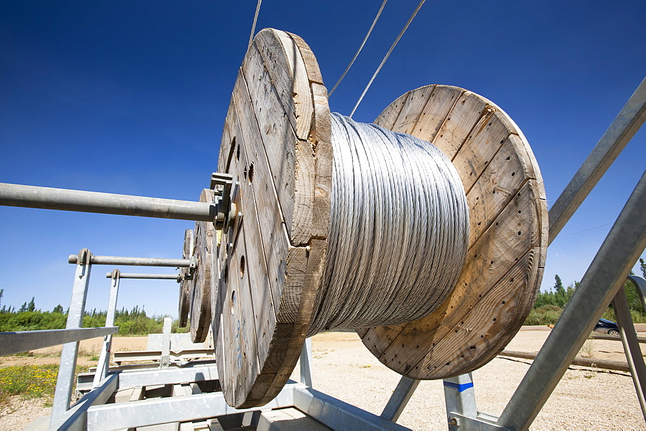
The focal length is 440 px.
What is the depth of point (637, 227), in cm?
95.2
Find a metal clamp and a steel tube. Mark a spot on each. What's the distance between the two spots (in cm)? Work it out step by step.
Metal clamp: at (223, 200), depth ≈ 132.5 cm
Steel tube: at (72, 346), depth ≈ 219.7 cm
Gap across the image ≈ 118.3 cm
Depth gap = 219.7 - 132.5 = 87.2 cm
Total distance = √(gap across the image² + depth gap²) = √(118.3² + 87.2²) = 147.0 cm
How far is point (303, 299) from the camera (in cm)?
85.3
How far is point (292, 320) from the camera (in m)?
0.859
